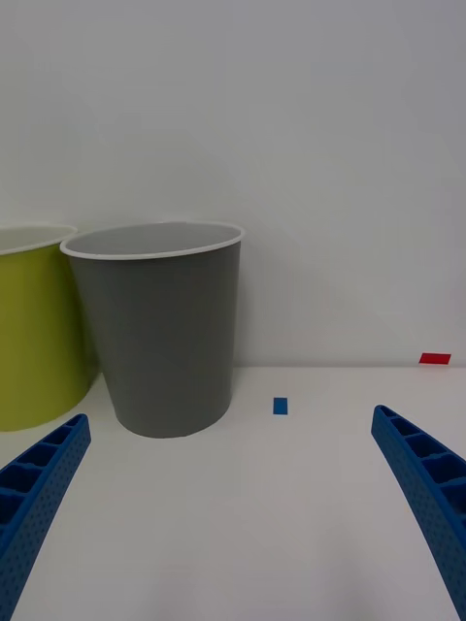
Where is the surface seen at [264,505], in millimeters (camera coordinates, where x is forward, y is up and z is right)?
(364, -184, 34)

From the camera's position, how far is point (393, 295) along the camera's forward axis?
55.2 centimetres

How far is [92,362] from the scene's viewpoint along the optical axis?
0.615 metres

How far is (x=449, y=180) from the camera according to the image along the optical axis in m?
0.486

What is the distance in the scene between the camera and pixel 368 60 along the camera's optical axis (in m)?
0.442

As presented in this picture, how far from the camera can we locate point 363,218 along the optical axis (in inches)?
20.25

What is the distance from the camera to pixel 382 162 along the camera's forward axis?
484mm

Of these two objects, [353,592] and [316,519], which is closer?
[353,592]

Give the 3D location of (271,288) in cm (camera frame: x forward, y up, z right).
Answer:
(56.3, 3.6, 6.2)

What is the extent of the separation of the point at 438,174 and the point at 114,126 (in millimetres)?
423

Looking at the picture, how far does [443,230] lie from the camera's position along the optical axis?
511mm

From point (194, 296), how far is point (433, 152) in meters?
0.357

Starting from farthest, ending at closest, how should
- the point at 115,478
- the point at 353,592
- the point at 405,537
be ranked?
the point at 115,478
the point at 405,537
the point at 353,592

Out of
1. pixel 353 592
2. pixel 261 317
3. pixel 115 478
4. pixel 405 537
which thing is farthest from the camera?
pixel 261 317

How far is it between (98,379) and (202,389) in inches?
8.62

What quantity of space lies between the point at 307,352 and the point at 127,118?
16.42 inches

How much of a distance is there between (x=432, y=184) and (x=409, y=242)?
0.077 m

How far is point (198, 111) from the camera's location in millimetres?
479

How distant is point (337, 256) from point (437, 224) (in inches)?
5.38

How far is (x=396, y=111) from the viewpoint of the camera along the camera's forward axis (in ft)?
1.511

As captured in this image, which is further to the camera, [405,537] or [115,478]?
[115,478]

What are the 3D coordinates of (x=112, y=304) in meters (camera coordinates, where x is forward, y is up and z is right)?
(0.384, 0.009, -0.117)

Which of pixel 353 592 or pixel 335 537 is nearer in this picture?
pixel 353 592
